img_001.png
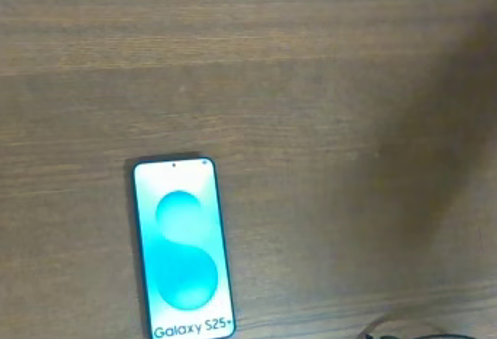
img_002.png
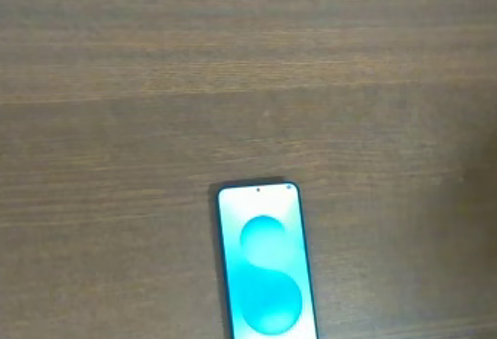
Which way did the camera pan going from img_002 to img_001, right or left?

right

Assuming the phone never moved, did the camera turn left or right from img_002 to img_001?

right

